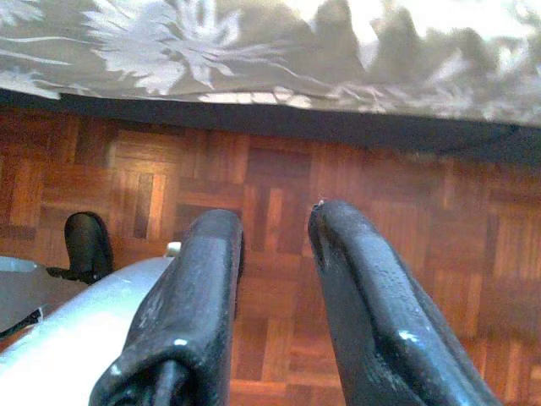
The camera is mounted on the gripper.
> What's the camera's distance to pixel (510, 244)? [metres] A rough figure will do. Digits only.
0.75
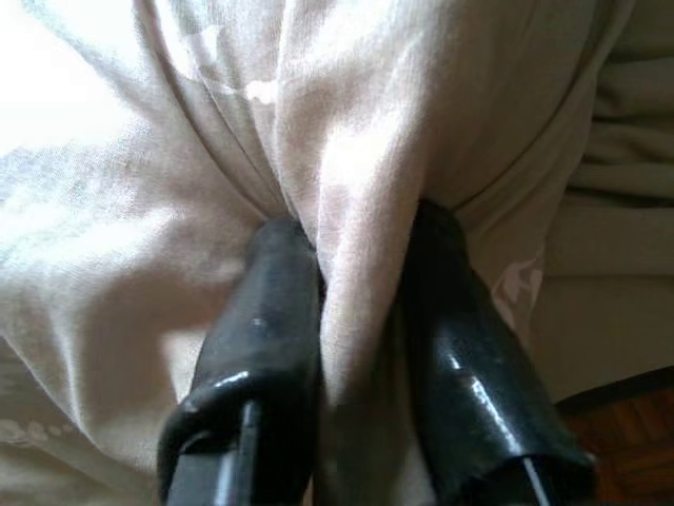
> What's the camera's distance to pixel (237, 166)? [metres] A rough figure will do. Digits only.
0.09
